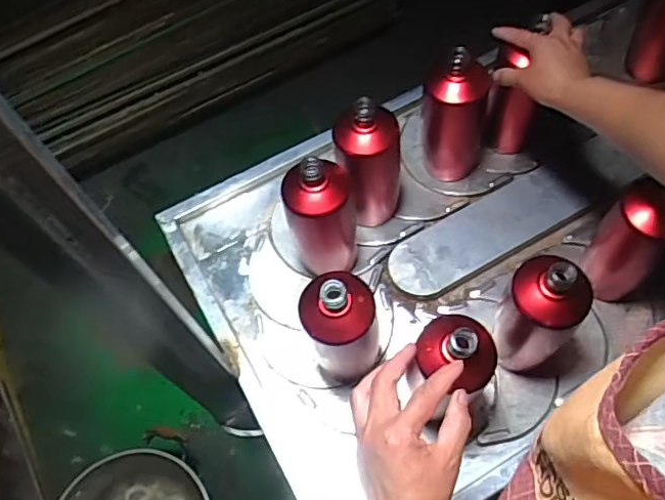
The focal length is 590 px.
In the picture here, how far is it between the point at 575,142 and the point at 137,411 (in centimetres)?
114.4

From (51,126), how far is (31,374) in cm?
61.8

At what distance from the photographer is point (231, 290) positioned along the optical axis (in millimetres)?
802

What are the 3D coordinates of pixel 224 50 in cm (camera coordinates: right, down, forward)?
(-30.3, -55.8, 167.5)

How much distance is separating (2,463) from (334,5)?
4.627 feet

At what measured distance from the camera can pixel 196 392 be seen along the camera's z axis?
1.384 meters

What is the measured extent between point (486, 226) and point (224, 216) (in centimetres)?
37.4

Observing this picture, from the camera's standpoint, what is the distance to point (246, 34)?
5.774ft

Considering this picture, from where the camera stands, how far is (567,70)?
0.627 m

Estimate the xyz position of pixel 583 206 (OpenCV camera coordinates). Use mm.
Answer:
(337, -58, 788)

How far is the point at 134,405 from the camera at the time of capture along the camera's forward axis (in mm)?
1444

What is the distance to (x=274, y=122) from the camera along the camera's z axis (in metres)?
2.014

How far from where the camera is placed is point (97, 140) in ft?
5.273

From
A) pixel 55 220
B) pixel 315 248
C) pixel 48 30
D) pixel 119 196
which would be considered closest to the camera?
pixel 55 220

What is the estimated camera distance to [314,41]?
1780 millimetres

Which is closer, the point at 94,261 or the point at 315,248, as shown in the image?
the point at 94,261

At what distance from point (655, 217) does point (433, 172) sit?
1.014 feet

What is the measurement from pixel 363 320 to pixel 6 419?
1.148 metres

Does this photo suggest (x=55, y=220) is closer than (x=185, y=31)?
Yes

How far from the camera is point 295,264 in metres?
0.806

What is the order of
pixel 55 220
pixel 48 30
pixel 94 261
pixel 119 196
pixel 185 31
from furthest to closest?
pixel 119 196 → pixel 185 31 → pixel 48 30 → pixel 94 261 → pixel 55 220

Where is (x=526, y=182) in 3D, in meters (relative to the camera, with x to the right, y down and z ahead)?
(0.270, -0.093, 0.820)

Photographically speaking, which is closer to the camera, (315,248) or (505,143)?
(315,248)
